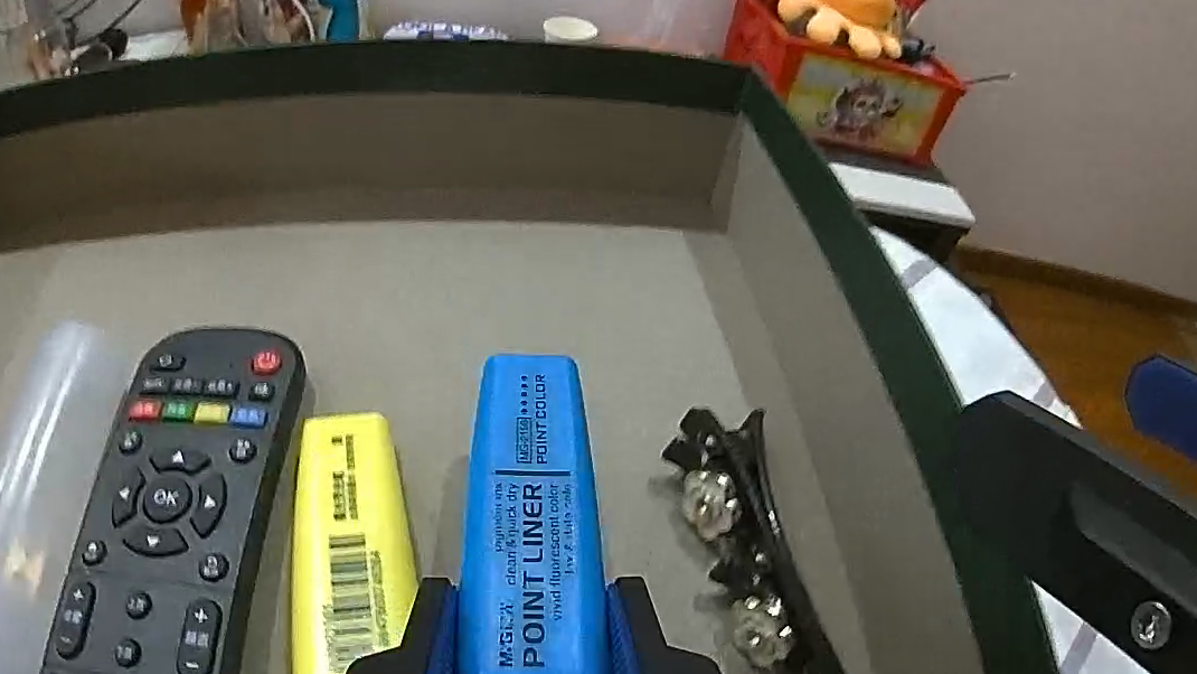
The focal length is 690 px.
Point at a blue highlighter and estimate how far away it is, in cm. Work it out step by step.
Location: (531, 570)
Edge pixels: (456, 623), (606, 623)
Apparent span = 606 - 456 = 150 px
Actual span ≈ 2.4 cm
Depth = focal length · actual span / apparent span = 690 · 2.4 / 150 = 11.0 cm
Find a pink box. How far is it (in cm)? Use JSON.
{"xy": [341, 133], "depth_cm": 19.7}
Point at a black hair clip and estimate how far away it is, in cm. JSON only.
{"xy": [747, 581], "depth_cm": 13.8}
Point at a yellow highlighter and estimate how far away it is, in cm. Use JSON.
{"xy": [352, 548], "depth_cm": 13.2}
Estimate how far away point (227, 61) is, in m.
0.176
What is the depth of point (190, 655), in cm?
11.3
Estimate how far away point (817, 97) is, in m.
0.828
